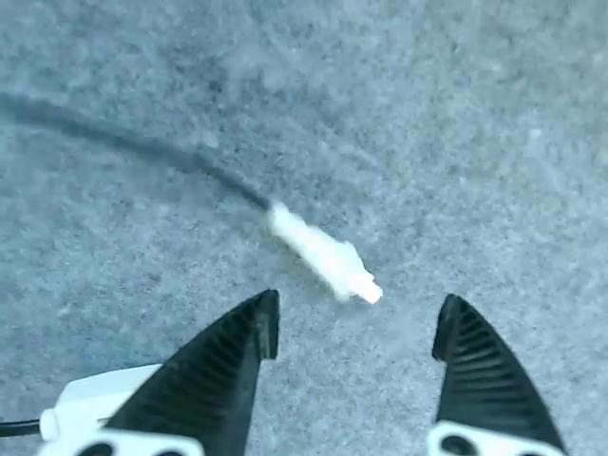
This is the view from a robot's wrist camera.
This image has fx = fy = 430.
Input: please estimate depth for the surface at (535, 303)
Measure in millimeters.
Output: 171 mm.
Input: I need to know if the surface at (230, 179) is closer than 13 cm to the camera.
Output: No.
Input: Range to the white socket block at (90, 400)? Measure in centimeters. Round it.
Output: 15 cm.
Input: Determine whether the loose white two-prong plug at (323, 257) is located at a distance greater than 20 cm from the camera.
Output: No.
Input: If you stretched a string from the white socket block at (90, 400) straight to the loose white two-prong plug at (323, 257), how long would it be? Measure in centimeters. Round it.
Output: 10 cm.
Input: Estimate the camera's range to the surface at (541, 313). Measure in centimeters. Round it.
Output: 17 cm.
